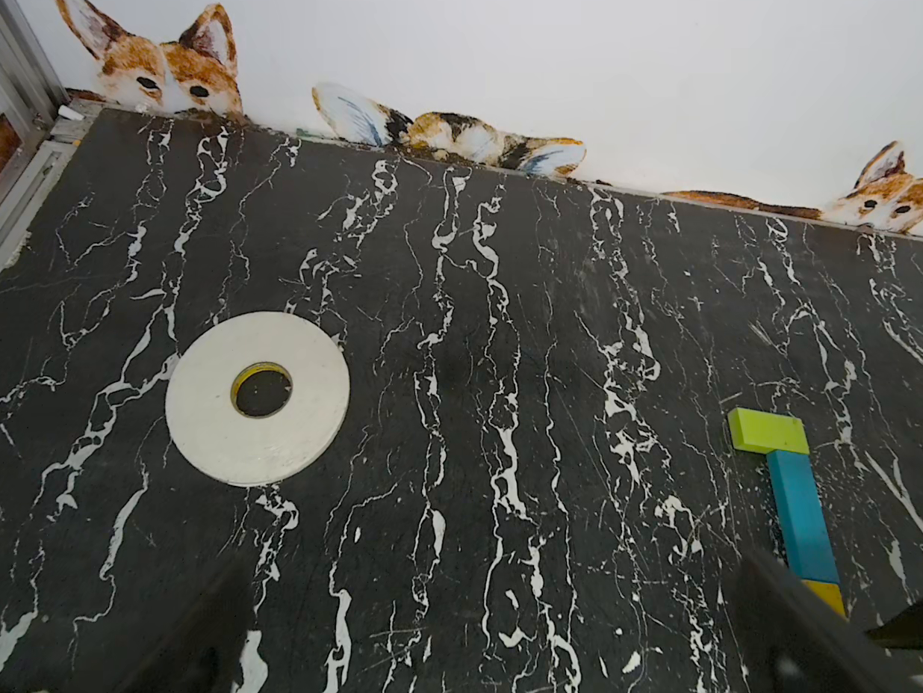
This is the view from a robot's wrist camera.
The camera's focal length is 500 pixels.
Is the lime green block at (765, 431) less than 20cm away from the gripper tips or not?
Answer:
No.
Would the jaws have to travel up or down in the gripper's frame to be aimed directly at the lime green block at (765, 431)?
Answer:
Down.
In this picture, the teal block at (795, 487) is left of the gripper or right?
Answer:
Right.
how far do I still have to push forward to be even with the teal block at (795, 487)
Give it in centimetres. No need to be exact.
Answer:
Approximately 22cm.
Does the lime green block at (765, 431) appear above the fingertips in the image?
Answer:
Yes.
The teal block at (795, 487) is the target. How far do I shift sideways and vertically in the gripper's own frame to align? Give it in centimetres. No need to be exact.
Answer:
Right: 24cm, then down: 21cm.
